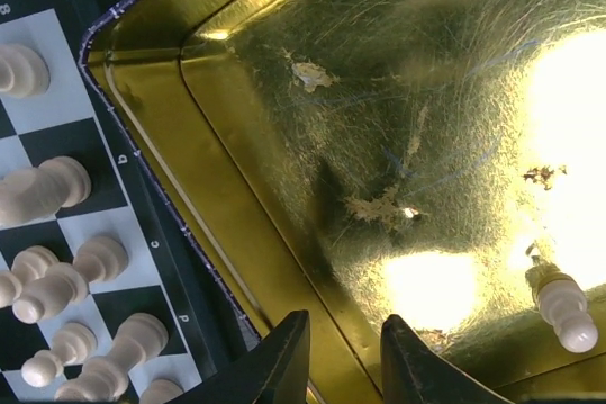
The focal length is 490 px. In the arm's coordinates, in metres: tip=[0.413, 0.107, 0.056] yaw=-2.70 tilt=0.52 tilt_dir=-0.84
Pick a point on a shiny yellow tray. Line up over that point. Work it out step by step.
Shiny yellow tray: at (408, 141)
Where the gripper would land: (358, 277)
Offset right in the picture ≈ 0.016 m
Offset up in the picture ≈ 0.050 m
Picture right, in the arm's axes = (cos(yaw), sin(yaw)) = (cos(-2.70), sin(-2.70)) = (-0.904, -0.427)
Picture up, in the arm's axes = (-sin(yaw), cos(yaw)) = (0.427, -0.904)
Move = offset right × picture right + offset up × picture up = 0.016 × (-0.904, -0.427) + 0.050 × (0.427, -0.904) = (0.007, -0.052) m
Goal = tip + move = (0.413, 0.107) + (0.007, -0.052) = (0.420, 0.055) m
Distance to move = √(0.007² + (-0.052)²) = 0.052 m
Lined up to begin with (within 0.02 m)? 0.052 ≥ 0.02, so no
